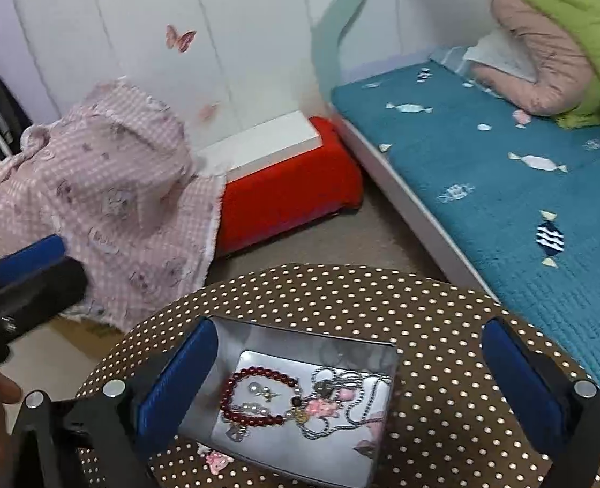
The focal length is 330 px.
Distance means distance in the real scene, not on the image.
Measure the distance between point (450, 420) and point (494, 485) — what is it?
63 millimetres

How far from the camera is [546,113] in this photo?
2.583 feet

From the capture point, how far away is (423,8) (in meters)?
1.120

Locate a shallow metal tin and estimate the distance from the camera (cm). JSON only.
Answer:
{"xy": [296, 460], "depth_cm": 20.9}

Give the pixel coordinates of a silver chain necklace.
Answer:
[363, 396]

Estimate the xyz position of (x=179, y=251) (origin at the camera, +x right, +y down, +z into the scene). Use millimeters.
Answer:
(-395, 26, 1035)

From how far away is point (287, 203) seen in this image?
4.105ft

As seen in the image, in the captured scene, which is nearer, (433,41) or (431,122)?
(431,122)

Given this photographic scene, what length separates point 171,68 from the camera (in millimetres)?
1116

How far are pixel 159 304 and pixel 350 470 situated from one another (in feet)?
2.540

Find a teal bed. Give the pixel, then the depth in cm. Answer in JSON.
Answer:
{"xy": [591, 211], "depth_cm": 55.2}

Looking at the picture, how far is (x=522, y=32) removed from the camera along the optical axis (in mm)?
753

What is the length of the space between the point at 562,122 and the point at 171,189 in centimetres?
134.6

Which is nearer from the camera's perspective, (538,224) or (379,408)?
(379,408)

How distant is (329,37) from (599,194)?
3.712ft

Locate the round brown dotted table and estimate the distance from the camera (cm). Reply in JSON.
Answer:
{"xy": [435, 484], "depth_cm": 16.8}

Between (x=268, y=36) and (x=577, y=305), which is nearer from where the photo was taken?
(x=577, y=305)

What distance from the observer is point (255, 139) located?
50.21 inches

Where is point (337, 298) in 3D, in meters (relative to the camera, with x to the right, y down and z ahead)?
(0.034, 0.051, 0.300)

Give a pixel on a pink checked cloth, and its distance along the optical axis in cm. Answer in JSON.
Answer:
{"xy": [98, 189], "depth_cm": 72.9}

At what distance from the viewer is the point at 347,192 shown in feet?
4.218

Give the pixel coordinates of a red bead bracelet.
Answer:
(241, 375)

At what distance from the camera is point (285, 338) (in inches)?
8.88
